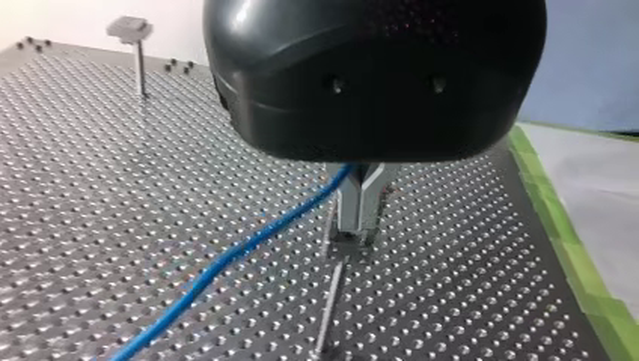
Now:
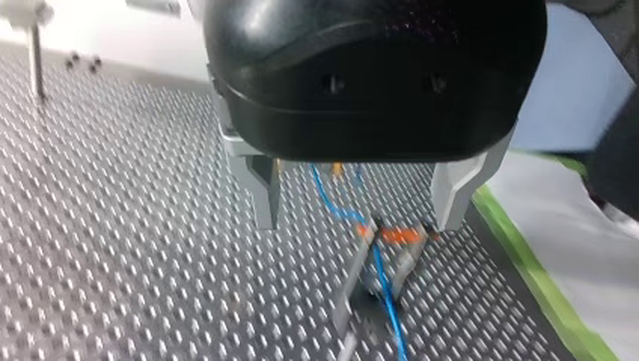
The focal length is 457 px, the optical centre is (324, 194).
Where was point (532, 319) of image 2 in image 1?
[554, 285]
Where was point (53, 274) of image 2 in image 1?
[143, 226]
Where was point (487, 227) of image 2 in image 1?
[529, 203]
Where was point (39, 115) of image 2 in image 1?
[141, 109]
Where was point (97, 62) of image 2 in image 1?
[190, 66]
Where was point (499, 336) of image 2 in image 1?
[514, 296]
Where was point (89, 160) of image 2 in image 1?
[176, 143]
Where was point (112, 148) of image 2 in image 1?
[194, 133]
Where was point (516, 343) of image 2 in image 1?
[530, 303]
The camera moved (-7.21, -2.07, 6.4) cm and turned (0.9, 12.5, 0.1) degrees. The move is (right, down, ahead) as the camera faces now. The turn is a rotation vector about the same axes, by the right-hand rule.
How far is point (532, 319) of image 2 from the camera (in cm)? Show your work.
In image 1: (554, 285)
Lens distortion: small
With the camera's turn undone = (554, 285) rotated by (-0.9, -12.5, -0.1) degrees = (440, 285)
Parallax in x = 440 - 532 = -92 px
Pixels from centre = 440 - 324 = 116 px
Depth = (focal length * move right - pixels from centre * move ahead) / parallax = (457 * (-7.21) - 116 * 6.4) / (-92) = (-3294.97 - 742.4) / (-92) = -4037.37 / (-92) = 43.9 cm
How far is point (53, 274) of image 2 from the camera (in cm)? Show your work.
In image 1: (143, 226)
Lens distortion: small
With the camera's turn undone = (143, 226) rotated by (-0.9, -12.5, -0.1) degrees = (14, 238)
Parallax in x = 14 - 53 = -39 px
Pixels from centre = 14 - 324 = -310 px
Depth = (focal length * move right - pixels from centre * move ahead) / parallax = (457 * (-7.21) - (-310) * 6.4) / (-39) = (-3294.97 - (-1984)) / (-39) = -1310.97 / (-39) = 33.6 cm
